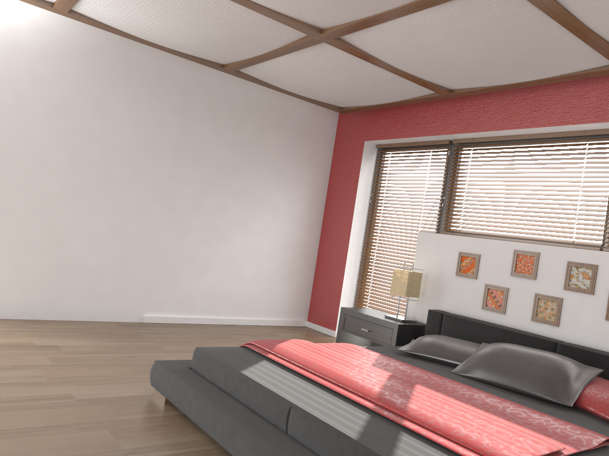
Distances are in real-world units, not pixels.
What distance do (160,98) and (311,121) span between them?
1.71 metres

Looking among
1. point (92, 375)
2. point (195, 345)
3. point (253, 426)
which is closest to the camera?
point (253, 426)

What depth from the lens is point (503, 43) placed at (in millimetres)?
3173

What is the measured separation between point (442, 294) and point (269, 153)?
7.50ft

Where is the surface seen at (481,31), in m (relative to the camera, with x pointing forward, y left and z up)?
(3.07, -1.03, 1.15)

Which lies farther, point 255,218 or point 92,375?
point 255,218

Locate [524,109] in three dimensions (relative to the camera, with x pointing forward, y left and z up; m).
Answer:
(4.17, -1.74, 0.94)

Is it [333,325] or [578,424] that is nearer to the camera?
[578,424]

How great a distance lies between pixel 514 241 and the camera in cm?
398

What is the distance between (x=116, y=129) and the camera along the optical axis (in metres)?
4.54

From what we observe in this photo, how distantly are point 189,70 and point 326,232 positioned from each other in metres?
2.24

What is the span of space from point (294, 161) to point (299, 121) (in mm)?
439

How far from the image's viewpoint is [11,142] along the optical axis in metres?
4.08

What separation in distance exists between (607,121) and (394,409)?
2710 millimetres

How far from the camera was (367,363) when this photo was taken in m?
3.01

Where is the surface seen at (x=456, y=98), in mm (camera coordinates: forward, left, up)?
(4712, -1358, 1161)

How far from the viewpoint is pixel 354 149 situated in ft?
18.8

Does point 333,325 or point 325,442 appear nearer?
point 325,442

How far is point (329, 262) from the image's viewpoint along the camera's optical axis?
5.79 metres

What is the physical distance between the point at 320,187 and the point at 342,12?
9.54 feet

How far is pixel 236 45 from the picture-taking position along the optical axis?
13.0ft

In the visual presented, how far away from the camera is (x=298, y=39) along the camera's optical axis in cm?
376

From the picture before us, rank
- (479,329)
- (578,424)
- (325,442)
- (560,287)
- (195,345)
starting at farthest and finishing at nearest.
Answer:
1. (195,345)
2. (479,329)
3. (560,287)
4. (578,424)
5. (325,442)
